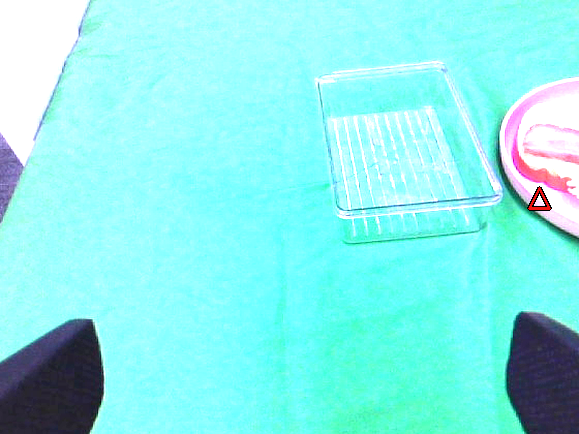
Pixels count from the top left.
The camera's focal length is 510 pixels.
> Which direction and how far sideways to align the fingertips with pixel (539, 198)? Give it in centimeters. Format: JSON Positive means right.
{"right_cm": 20.1}
